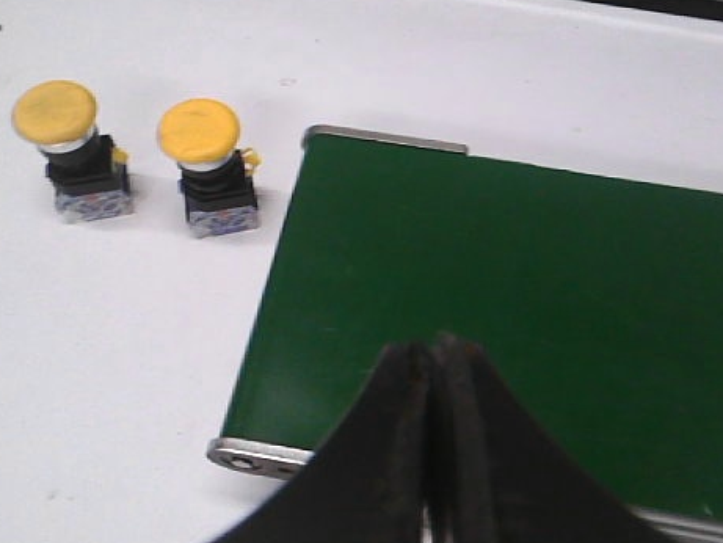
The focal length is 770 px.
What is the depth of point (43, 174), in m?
0.431
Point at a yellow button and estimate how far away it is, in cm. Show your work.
Pixel: (57, 112)
Edge pixels: (13, 112), (94, 112)
Apparent span = 94 − 13 = 81 px
Physical span ≈ 3.6 cm
Distance = focal length × physical span / apparent span = 770 × 3.6 / 81 = 34.2 cm
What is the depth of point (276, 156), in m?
0.445
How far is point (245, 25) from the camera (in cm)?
50.2
